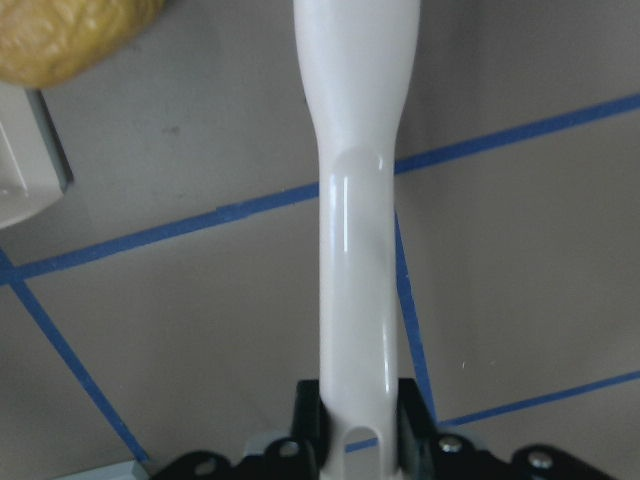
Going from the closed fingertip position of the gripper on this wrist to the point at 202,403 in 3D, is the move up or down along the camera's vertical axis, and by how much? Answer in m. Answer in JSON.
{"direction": "down", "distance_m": 0.069}

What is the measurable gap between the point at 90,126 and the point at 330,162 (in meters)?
0.170

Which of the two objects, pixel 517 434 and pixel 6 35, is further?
pixel 517 434

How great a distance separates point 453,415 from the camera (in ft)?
1.292

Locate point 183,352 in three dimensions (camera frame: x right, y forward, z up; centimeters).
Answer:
(-10.3, 33.3, -8.3)

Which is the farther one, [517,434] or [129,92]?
[517,434]

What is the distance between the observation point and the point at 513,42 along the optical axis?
0.253 m

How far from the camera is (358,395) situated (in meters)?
0.142

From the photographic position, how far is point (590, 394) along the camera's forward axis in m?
0.400

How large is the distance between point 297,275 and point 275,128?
10.1 cm

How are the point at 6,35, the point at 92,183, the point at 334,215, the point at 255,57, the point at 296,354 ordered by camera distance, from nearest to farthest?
the point at 334,215, the point at 6,35, the point at 255,57, the point at 92,183, the point at 296,354

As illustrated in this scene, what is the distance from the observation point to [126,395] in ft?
1.140

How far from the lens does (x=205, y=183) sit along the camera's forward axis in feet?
0.897

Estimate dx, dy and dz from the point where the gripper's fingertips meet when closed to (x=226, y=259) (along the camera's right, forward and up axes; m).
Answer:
(-0.075, 0.140, 0.045)

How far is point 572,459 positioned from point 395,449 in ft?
0.178

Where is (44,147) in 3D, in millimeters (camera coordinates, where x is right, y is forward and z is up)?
(-155, 253, 49)

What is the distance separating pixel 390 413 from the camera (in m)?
0.144

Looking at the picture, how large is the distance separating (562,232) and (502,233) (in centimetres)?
4.3

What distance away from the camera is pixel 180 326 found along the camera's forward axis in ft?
1.056

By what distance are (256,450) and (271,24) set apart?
0.662ft

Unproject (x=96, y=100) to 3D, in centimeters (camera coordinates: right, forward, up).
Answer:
(-12.2, 24.5, 7.2)

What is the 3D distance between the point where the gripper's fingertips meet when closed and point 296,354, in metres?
0.190

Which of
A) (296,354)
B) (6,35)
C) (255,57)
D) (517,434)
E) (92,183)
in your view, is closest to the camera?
(6,35)

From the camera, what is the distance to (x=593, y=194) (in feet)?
0.997

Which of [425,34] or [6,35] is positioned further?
[425,34]

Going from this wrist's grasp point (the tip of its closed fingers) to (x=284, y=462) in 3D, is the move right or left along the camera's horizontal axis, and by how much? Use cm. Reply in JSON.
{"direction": "left", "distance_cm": 2.0}
